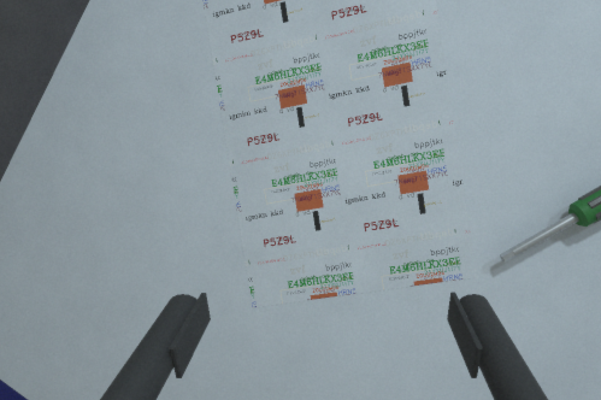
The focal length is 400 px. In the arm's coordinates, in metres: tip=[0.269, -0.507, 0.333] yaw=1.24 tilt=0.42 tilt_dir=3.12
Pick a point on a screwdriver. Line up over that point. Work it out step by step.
Screwdriver: pixel (593, 206)
Spot straight below the gripper: (373, 253)
Error right in the picture ~ 0.175 m
Error up in the picture ~ 0.040 m
Picture right, in the arm's axes = (cos(yaw), sin(yaw)) = (cos(1.24), sin(1.24)) = (0.325, 0.946)
Picture up, in the arm's axes = (-sin(yaw), cos(yaw)) = (-0.946, 0.325)
Move = error right * picture right + error up * picture up = 0.175 * (0.325, 0.946) + 0.040 * (-0.946, 0.325) = (0.019, 0.179) m
New position = tip + move = (0.269, -0.507) + (0.019, 0.179) = (0.288, -0.328) m
Length of the move = sqrt(0.019**2 + 0.179**2) = 0.180 m
Lined up before moving (within 0.02 m)? 0.180 >= 0.02, so no
